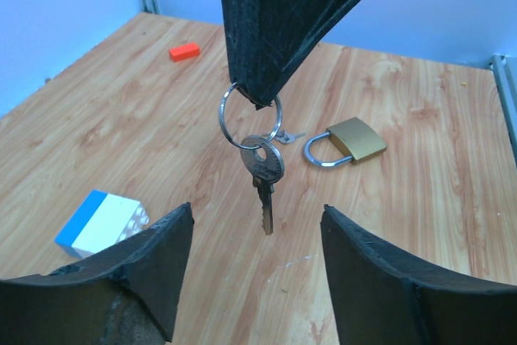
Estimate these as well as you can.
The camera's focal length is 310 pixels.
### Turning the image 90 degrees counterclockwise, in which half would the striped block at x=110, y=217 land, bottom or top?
bottom

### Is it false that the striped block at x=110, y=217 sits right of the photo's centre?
yes

